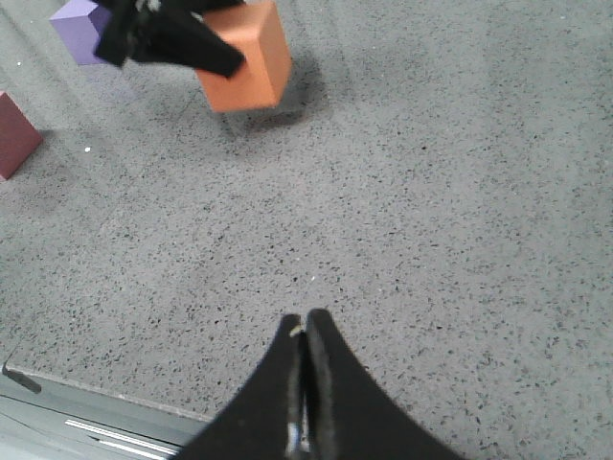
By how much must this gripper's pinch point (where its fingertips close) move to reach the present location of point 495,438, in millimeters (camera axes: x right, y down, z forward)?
(83, 66, 96)

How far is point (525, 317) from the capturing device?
0.805 ft

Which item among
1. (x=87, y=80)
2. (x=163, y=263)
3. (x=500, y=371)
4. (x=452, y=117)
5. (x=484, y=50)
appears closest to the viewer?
(x=500, y=371)

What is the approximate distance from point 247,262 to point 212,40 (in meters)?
0.156

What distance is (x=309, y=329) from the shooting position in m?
0.102

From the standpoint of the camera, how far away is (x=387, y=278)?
28.1cm

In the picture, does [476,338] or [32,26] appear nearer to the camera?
[476,338]

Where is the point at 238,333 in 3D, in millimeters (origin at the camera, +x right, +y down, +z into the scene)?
(-38, 68, 280)

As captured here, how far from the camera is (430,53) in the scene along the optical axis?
0.425 m

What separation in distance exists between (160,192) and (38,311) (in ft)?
0.402

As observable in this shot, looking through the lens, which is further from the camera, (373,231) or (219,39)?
(219,39)

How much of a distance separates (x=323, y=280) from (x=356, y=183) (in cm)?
8.4

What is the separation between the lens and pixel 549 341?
235 millimetres

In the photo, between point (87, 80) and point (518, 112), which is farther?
point (87, 80)

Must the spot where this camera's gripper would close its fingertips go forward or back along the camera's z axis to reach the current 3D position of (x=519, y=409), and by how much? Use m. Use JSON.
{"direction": "forward", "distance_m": 0.101}

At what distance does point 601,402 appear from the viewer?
0.211m

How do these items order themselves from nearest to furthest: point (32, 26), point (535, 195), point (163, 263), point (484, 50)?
point (535, 195) < point (163, 263) < point (484, 50) < point (32, 26)

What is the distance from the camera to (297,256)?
1.009 ft

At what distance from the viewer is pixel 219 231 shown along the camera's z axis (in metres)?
0.340

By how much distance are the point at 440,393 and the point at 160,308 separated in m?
0.178

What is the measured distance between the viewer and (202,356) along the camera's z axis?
0.276 meters

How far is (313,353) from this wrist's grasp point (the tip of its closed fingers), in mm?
25

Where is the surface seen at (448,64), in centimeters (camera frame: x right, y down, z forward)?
(12.5, -13.2, 40.7)

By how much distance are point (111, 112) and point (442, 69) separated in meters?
0.328

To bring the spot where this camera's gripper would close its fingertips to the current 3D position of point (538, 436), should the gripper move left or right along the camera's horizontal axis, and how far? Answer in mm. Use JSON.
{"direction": "right", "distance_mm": 100}

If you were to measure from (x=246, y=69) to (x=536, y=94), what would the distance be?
21.8cm

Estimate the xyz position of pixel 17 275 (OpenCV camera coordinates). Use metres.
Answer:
(-0.216, 0.043, 0.360)
